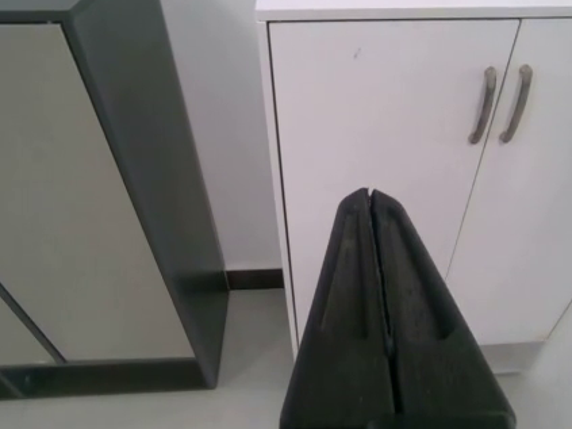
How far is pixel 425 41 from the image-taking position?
466mm

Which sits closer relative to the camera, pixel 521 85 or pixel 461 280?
pixel 521 85

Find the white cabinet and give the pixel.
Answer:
[444,150]

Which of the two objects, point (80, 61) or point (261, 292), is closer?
point (80, 61)

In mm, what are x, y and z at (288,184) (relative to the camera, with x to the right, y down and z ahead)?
(5, -40, 605)

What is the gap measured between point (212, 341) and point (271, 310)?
0.189m

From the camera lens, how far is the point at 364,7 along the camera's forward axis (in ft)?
1.470

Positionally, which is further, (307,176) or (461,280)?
(461,280)

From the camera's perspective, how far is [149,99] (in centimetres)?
68.4

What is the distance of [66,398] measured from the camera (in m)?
1.038

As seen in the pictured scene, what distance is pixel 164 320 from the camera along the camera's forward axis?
826 millimetres

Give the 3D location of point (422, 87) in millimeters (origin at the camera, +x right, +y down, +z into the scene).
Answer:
(160, -148, 503)

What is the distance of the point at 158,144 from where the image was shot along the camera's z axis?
0.726m

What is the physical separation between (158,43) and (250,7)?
15.9cm

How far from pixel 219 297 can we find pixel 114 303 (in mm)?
344

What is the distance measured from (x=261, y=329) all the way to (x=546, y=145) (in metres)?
0.796

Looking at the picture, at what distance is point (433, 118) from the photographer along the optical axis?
53.0 cm

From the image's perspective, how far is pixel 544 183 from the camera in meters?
0.604
